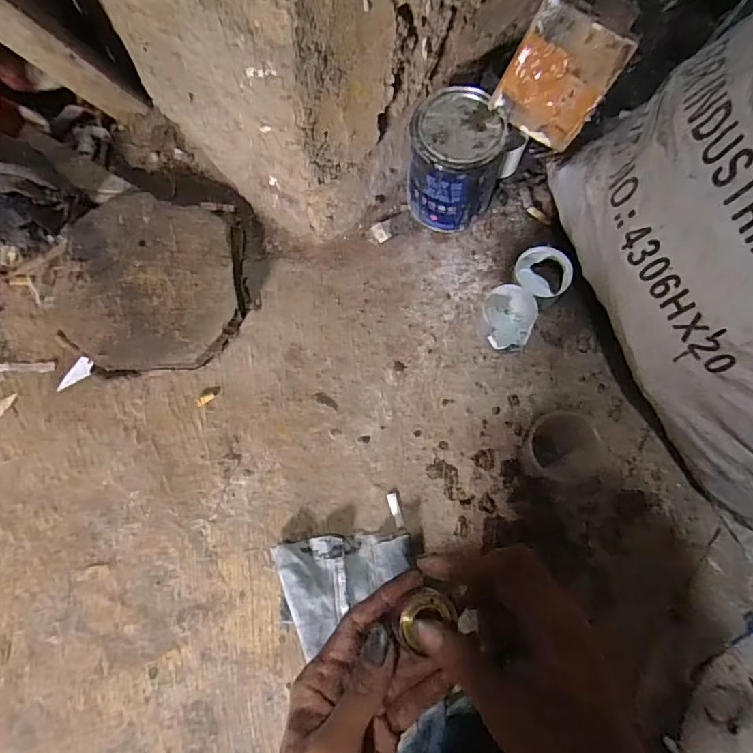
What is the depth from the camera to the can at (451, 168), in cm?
60.3
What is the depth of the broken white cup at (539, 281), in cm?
60.8
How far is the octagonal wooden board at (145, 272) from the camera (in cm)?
61.1
